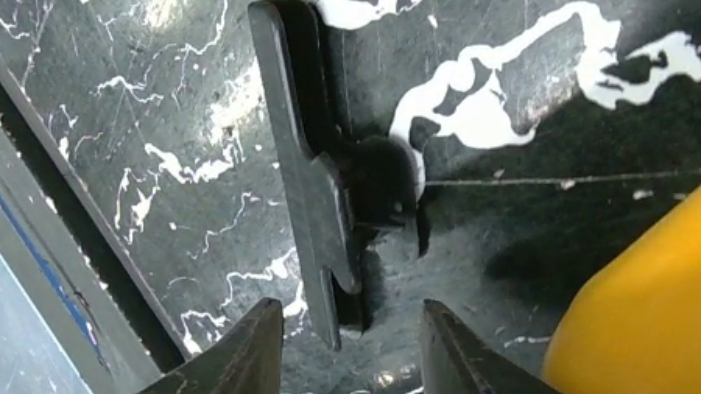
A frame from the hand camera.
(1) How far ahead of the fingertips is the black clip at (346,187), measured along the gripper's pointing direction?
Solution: roughly 0.027 metres
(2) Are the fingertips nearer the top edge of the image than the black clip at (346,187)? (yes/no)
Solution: no
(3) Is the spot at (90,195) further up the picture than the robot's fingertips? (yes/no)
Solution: yes
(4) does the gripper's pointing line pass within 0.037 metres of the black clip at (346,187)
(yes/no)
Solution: yes
